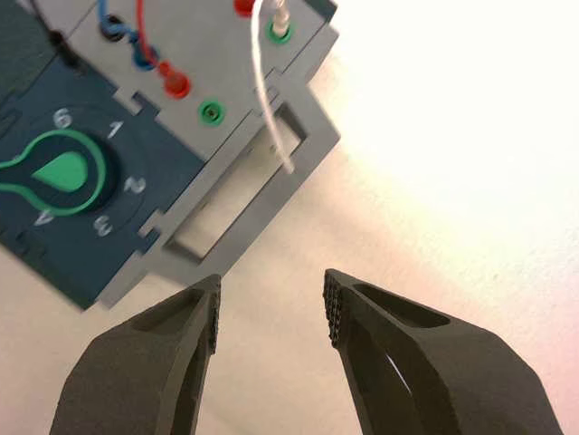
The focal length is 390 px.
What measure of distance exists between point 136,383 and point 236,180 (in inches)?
9.26

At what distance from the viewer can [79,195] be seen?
180mm

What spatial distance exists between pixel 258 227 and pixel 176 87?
86 mm

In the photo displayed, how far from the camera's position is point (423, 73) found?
0.31 meters

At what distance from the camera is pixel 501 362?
0.254ft

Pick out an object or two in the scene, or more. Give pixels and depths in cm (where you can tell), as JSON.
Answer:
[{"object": "green socket", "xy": [280, 32], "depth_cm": 20.4}, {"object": "white wire", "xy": [261, 82]}]

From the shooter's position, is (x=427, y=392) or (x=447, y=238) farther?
(x=447, y=238)

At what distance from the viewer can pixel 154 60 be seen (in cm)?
19.6

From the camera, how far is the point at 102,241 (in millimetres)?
202

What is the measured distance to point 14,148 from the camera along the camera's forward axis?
0.19 meters

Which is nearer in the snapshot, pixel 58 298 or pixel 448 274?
pixel 58 298

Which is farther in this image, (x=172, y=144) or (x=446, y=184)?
(x=446, y=184)

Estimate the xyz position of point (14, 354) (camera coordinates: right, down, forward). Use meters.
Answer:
(-0.220, 0.110, 0.283)

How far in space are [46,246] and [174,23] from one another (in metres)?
0.14

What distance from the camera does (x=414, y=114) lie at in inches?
12.11

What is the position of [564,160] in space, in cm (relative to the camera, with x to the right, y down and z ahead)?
(21.5, -4.4, 32.5)

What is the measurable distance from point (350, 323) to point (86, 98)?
17.7 cm

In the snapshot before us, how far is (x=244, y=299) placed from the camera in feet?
0.99
